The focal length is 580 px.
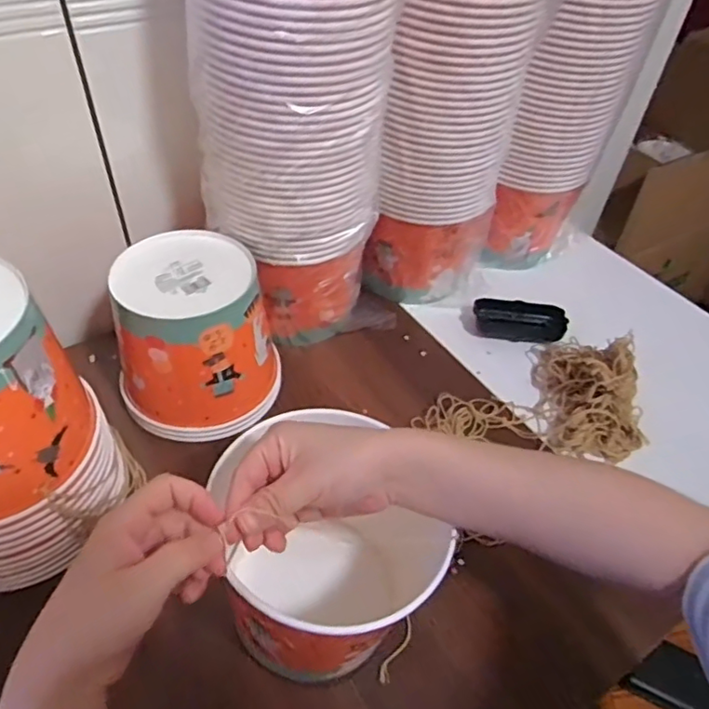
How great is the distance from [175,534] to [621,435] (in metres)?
0.46

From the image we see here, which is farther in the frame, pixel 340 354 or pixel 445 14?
pixel 340 354

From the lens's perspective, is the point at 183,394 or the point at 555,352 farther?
the point at 555,352

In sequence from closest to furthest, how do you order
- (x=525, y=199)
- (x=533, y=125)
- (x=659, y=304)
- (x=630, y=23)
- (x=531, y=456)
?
(x=531, y=456) → (x=630, y=23) → (x=533, y=125) → (x=525, y=199) → (x=659, y=304)

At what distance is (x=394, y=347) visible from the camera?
0.71 metres

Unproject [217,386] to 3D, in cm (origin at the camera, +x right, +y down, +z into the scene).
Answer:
(-12.9, 3.0, 54.8)

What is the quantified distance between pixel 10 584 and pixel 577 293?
0.78 meters

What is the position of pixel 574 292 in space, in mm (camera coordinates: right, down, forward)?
(331, -93, 877)

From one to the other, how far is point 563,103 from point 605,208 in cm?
60.1

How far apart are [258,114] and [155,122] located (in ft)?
0.56

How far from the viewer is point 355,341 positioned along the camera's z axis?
27.96 inches

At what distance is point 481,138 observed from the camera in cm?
58.7

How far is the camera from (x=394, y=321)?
27.65 inches

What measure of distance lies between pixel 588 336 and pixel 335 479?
652 mm

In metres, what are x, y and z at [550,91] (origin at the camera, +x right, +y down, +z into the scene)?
(0.214, -0.287, 0.637)

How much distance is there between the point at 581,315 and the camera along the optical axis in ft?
2.88

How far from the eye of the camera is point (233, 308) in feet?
1.70

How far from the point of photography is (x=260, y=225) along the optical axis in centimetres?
54.7

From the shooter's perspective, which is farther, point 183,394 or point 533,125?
point 533,125

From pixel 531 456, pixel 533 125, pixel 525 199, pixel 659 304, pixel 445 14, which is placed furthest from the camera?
pixel 659 304

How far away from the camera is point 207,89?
1.567 feet

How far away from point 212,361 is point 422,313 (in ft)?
0.99

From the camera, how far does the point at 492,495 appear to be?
1.169ft
